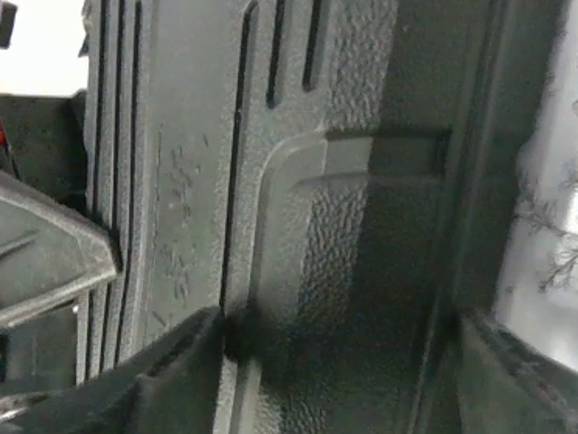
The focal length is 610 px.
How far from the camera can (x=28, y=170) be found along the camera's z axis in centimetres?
28.3

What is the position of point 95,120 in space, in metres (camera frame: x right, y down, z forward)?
(-0.066, -0.033, 0.217)

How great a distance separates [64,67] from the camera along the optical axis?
734 millimetres

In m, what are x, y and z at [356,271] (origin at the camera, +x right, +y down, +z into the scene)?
(0.013, 0.011, 0.119)

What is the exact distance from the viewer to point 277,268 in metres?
0.128

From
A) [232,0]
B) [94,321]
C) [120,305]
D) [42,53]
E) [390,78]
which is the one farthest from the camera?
[42,53]

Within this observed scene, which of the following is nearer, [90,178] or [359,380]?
[359,380]

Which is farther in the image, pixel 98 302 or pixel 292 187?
pixel 98 302

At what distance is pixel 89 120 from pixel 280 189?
0.122 meters

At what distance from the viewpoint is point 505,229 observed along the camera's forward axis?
15.0 cm

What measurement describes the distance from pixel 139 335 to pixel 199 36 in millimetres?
98

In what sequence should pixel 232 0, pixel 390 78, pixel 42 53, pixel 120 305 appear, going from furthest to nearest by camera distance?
pixel 42 53 → pixel 120 305 → pixel 232 0 → pixel 390 78

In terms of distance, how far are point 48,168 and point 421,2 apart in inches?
8.90

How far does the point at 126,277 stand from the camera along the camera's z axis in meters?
0.207

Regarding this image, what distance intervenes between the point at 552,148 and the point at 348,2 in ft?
0.213

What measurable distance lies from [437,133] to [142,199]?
101mm

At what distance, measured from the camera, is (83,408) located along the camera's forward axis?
0.279ft

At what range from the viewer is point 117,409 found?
0.084 m

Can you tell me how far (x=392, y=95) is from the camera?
0.113 m

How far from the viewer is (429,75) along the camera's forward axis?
0.381ft

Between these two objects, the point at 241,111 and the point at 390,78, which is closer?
the point at 390,78

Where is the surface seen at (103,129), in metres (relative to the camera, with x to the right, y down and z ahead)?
(-0.063, -0.029, 0.214)
